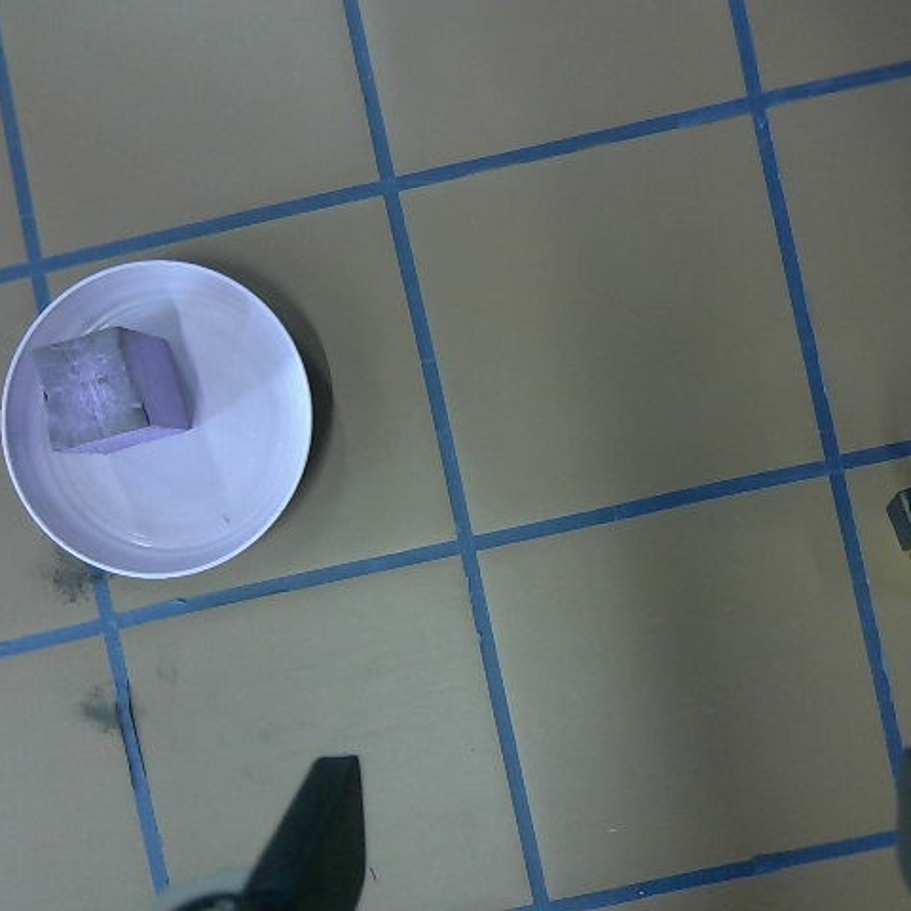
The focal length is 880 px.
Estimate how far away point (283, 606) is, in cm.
56.9
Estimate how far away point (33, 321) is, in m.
0.579
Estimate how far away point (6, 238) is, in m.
0.580
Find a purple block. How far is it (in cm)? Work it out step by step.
Position in the image: (114, 397)
Edge pixels: (47, 406), (177, 372)
Span in pixels = √((177 - 47)² + (406 - 372)²) = 134 px
Actual span ≈ 7.7 cm
Depth = focal length · actual span / span in pixels = 880 · 7.7 / 134 = 50.6 cm
